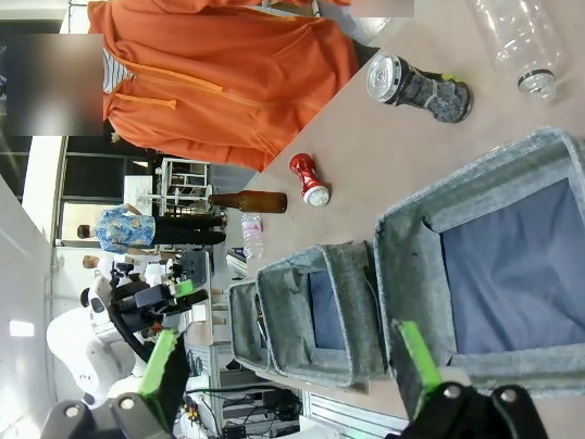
**the depth at the black-blue can @ <417, 85>?
(a) 0.189 meters (b) 0.086 meters (c) 0.412 meters**
c

**what depth is the basket @ <476, 187> at
(a) 0.841 meters (b) 0.398 meters**
b

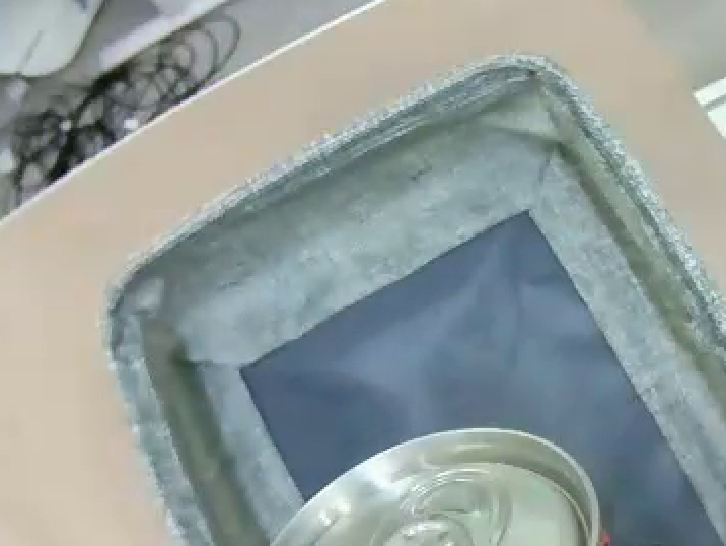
**the depth at the spot at <102, 378>?
(a) 0.384 meters (b) 0.192 meters**
a

**what depth is the spot at <583, 27> at
(a) 0.548 meters (b) 0.375 meters (c) 0.257 meters (d) 0.176 meters**
b

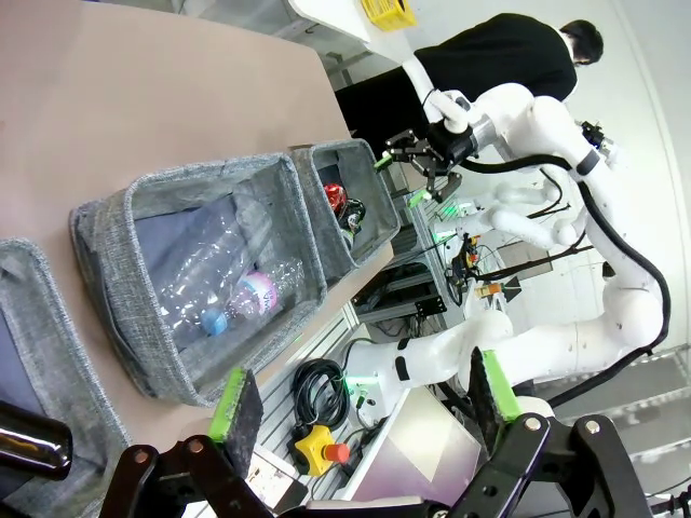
**the depth at the spot at <609, 122>?
(a) 4.094 meters (b) 0.990 meters (c) 1.589 meters (d) 2.551 meters**
d

**what depth is the spot at <197, 155> at
(a) 0.903 meters (b) 0.511 meters**
b

